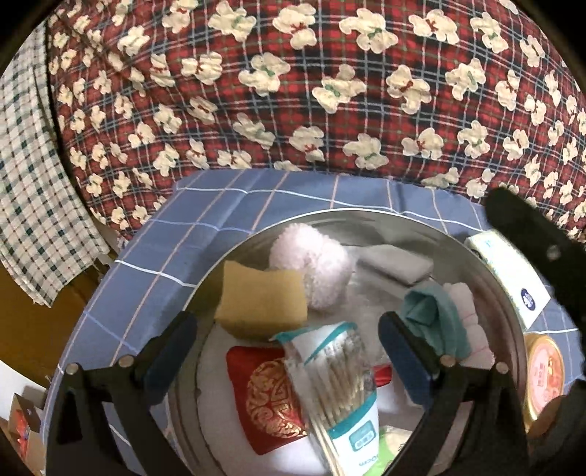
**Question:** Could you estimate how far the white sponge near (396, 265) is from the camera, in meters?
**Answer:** From the lens, the white sponge near (396, 265) is about 0.176 m away.

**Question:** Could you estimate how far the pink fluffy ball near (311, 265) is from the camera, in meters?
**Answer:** From the lens, the pink fluffy ball near (311, 265) is about 0.152 m away.

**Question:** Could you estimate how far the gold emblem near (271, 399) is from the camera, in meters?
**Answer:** From the lens, the gold emblem near (271, 399) is about 0.117 m away.

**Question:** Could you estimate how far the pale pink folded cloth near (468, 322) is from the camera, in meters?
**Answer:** From the lens, the pale pink folded cloth near (468, 322) is about 0.123 m away.

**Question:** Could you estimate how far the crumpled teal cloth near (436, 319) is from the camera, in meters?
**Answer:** From the lens, the crumpled teal cloth near (436, 319) is about 0.126 m away.

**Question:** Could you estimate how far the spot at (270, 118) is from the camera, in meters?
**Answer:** From the lens, the spot at (270, 118) is about 0.311 m away.

